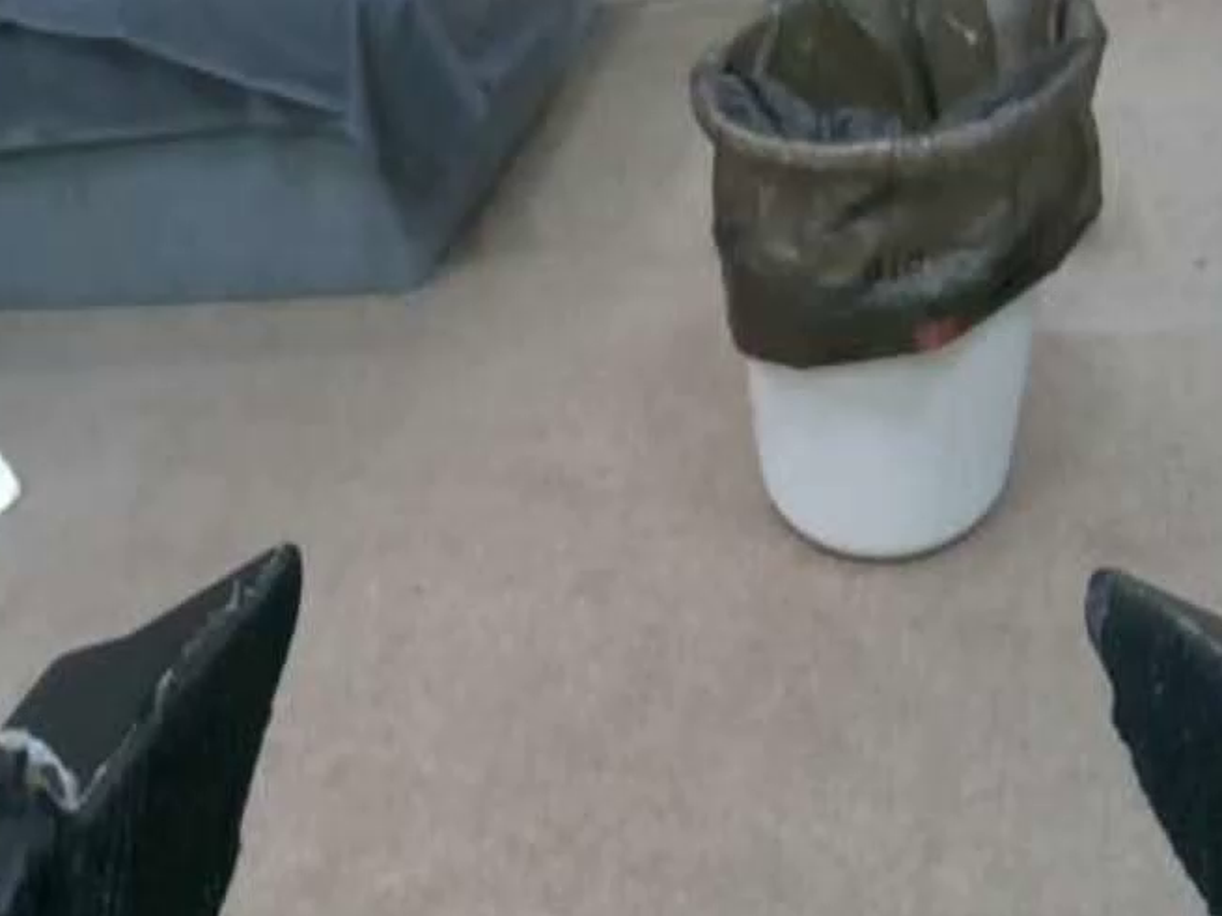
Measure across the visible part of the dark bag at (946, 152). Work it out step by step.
True size ≈ 22.7 cm
Endpoints: (715, 190), (1096, 128)
Size in the image = sqrt((1096 - 715)^2 + (190 - 128)^2) = 386 px
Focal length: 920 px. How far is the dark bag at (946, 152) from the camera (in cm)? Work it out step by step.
Distance from the camera = focal length * true size / size in the image = 920 * 22.7 / 386 = 54.1 cm
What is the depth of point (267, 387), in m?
1.02
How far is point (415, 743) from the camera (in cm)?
65.6
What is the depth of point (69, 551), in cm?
90.8
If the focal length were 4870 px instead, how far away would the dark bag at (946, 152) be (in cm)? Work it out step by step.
Distance from the camera = focal length * true size / size in the image = 4870 * 22.7 / 386 = 286.4 cm
